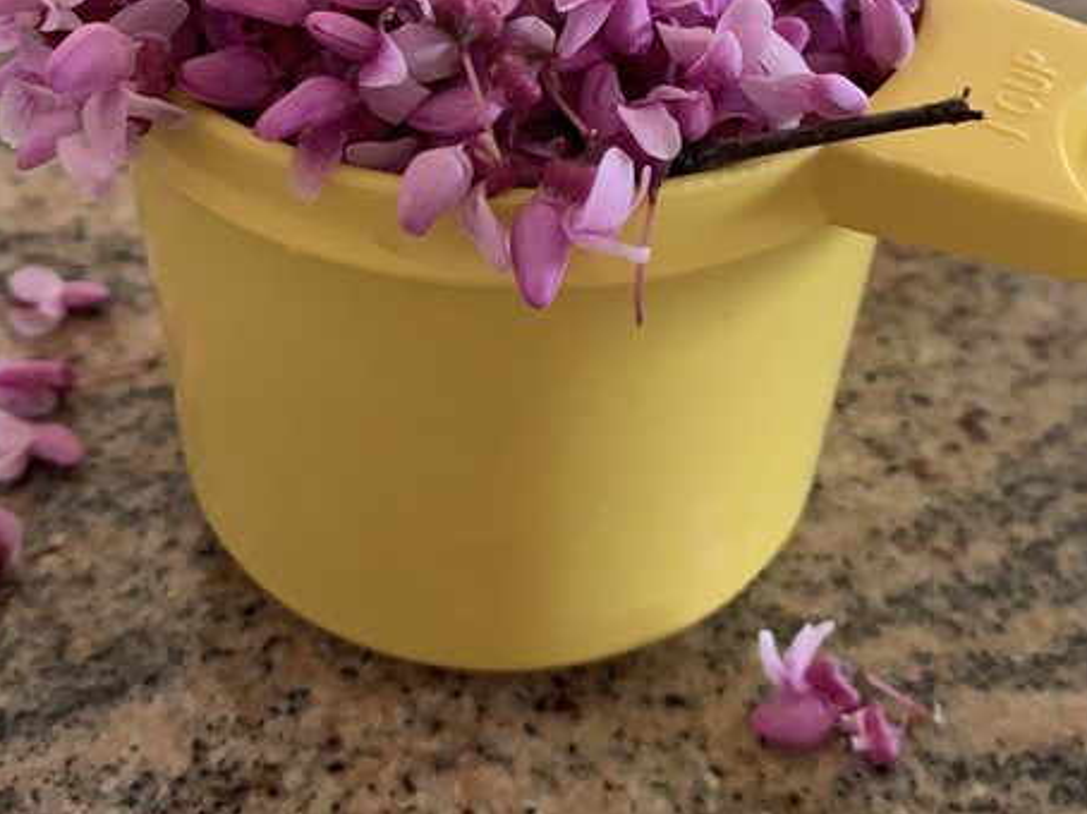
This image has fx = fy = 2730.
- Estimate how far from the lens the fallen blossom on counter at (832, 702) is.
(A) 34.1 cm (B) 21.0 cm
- (A) 34.1 cm
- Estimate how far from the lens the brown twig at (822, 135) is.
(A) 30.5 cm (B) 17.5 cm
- (A) 30.5 cm
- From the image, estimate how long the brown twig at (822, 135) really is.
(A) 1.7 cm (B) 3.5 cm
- (B) 3.5 cm
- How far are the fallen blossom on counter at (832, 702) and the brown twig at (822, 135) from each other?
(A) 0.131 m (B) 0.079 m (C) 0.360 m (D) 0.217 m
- (B) 0.079 m
